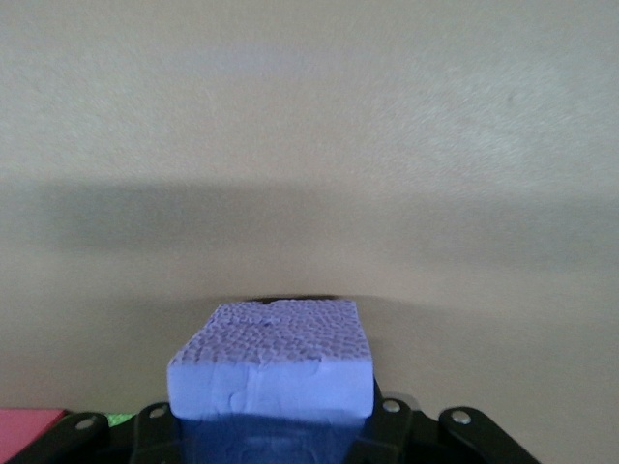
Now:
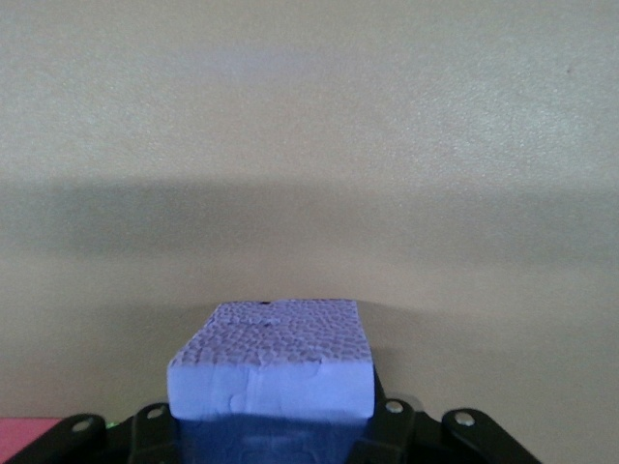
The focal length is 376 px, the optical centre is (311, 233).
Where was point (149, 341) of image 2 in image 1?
[147, 335]
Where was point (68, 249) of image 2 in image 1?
[66, 246]
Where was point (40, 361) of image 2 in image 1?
[40, 354]
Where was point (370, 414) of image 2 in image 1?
on the gripper
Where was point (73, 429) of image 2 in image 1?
on the gripper
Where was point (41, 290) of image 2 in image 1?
[40, 286]
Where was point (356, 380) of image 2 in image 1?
moved
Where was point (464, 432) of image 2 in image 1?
on the gripper
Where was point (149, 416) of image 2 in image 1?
on the gripper
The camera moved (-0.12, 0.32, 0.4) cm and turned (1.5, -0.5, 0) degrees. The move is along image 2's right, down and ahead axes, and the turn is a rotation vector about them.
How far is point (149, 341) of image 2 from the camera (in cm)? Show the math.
In image 1: (147, 335)
Lens distortion: small
Without the rotation = (147, 335) rotated by (-1.5, 0.5, 0) degrees = (150, 345)
Disparity in y = 345 - 341 = 4 px, too small to triangulate
Estimated depth: about 16.6 cm
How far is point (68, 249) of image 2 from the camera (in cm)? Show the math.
In image 1: (66, 246)
Lens distortion: small
Without the rotation = (66, 246) rotated by (-1.5, 0.5, 0) degrees = (70, 256)
Disparity in y = 256 - 249 = 7 px, too small to triangulate
Estimated depth: about 16.0 cm
